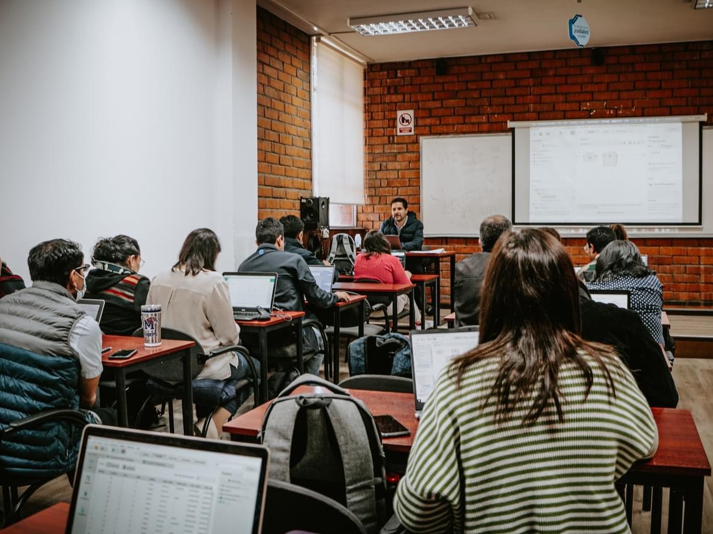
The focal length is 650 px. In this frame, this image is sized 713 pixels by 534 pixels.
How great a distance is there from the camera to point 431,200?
8.50 meters

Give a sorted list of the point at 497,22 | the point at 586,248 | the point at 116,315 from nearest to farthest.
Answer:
the point at 116,315 < the point at 586,248 < the point at 497,22

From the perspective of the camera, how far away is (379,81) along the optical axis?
8.60 m

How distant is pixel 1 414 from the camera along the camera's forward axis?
7.59ft

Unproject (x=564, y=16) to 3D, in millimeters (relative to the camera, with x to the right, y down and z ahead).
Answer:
(2109, -2538, 6568)

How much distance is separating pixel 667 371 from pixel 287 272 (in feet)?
8.43

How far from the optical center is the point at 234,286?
4217 millimetres

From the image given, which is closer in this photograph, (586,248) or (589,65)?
(586,248)

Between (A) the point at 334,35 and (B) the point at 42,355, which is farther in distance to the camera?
(A) the point at 334,35

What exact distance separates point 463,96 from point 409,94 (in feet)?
2.34

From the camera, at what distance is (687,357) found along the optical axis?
6084 mm

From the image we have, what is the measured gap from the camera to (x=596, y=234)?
4.18m

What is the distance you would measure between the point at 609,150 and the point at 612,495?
286 inches

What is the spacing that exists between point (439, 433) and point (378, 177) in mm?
7715

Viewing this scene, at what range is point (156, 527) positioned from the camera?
1.04 meters

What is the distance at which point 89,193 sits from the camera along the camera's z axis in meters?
4.29

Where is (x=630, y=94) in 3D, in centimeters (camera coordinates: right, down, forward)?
(325, -205, 766)

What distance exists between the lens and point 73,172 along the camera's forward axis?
4.22m

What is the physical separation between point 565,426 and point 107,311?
2.89m

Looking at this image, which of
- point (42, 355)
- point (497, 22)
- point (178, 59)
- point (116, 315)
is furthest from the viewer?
point (497, 22)

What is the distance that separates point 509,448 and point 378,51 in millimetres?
7450

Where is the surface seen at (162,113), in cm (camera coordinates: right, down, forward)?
(-144, -114, 489)

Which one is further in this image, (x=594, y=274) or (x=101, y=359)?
(x=594, y=274)
